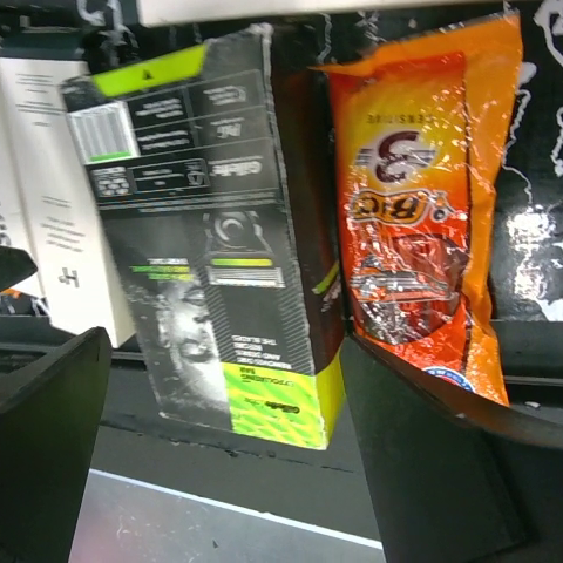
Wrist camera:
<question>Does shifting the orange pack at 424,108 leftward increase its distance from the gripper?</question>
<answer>no</answer>
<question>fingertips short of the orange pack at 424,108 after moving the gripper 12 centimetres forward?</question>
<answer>no</answer>
